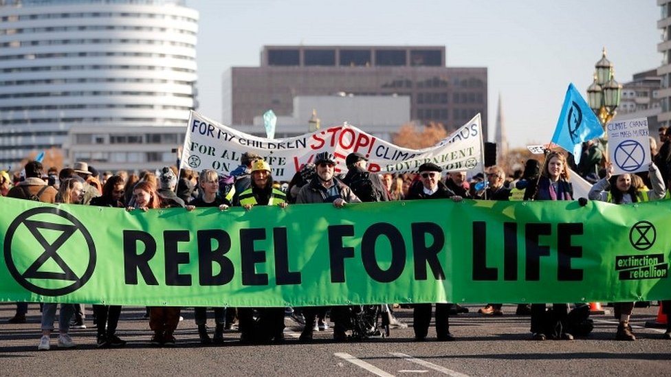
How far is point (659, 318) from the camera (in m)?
16.609
